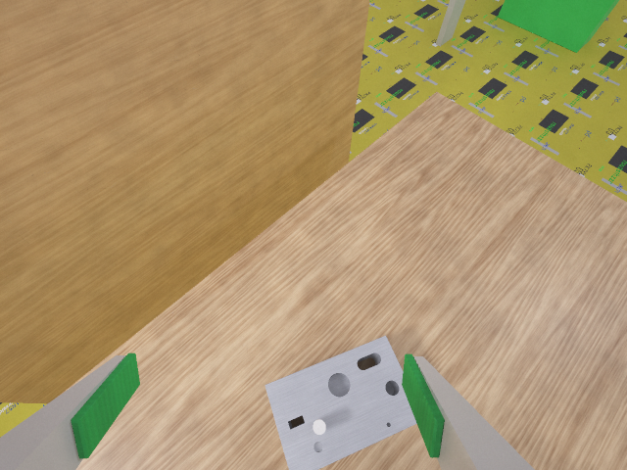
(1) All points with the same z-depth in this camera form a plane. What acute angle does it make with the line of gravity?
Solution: about 62°
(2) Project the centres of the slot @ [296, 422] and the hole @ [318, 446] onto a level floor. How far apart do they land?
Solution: about 3.7 centimeters
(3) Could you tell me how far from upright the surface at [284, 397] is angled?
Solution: about 90°
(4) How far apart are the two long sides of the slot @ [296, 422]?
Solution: about 0.9 centimeters
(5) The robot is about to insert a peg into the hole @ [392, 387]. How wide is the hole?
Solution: about 1.7 centimeters
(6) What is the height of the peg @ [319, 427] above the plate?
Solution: about 3.0 centimeters
